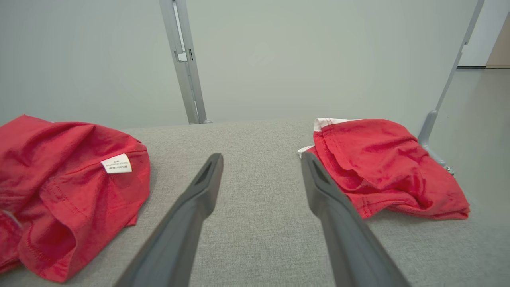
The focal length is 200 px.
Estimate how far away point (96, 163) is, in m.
0.215
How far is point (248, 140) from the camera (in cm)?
37.5
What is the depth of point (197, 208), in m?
0.076
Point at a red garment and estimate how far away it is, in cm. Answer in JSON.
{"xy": [73, 203], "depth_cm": 19.0}
